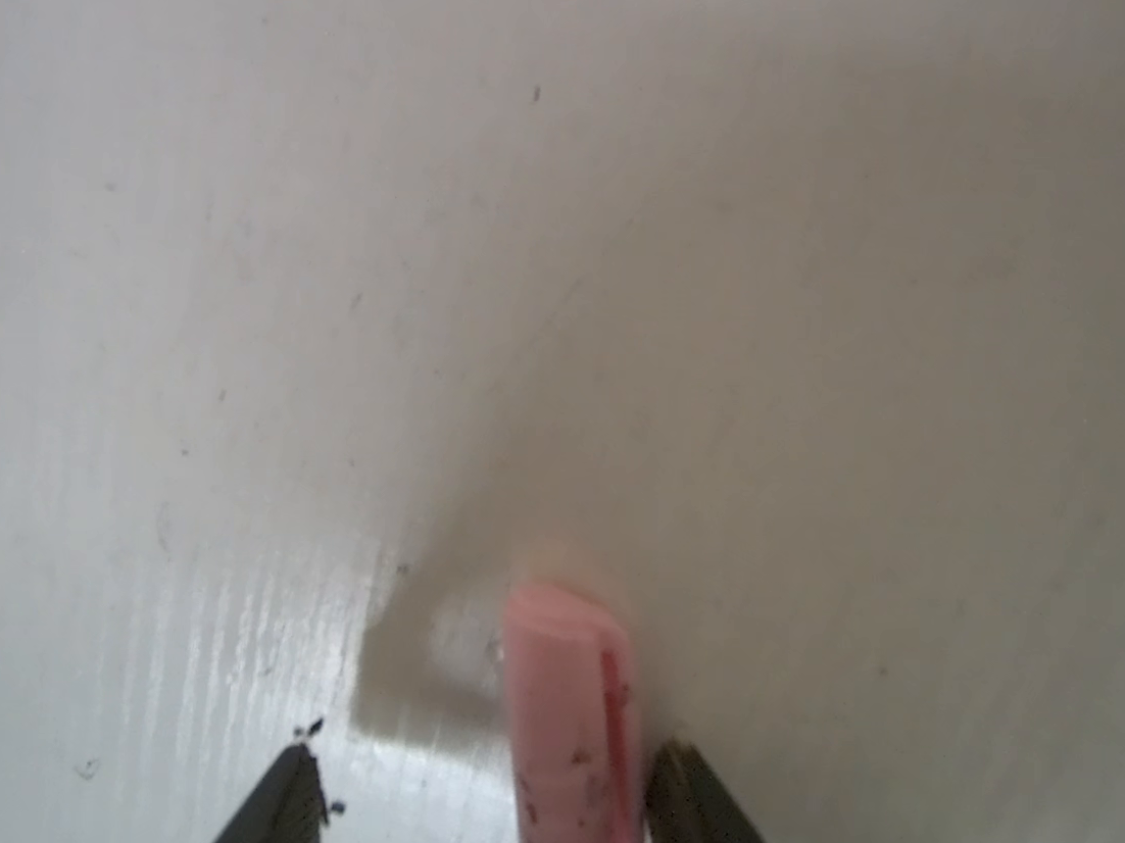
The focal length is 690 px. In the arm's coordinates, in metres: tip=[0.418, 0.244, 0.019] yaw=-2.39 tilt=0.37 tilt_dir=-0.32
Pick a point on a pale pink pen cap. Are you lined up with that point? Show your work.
Pale pink pen cap: at (568, 651)
Spot straight below the gripper: (491, 740)
Error right in the picture ≈ 0.012 m
Error up in the picture ≈ 0.019 m
Picture right, in the arm's axes = (cos(yaw), sin(yaw)) = (cos(-2.39), sin(-2.39)) = (-0.731, -0.683)
Picture up, in the arm's axes = (-sin(yaw), cos(yaw)) = (0.683, -0.731)
Move = error right × picture right + error up × picture up = 0.012 × (-0.731, -0.683) + 0.019 × (0.683, -0.731) = (0.004, -0.022) m
Goal = tip + move = (0.418, 0.244) + (0.004, -0.022) = (0.422, 0.222) m
Length of the move = √(0.004² + (-0.022)²) = 0.022 m
Lined up (within 0.02 m)? 0.022 ≥ 0.02, so no
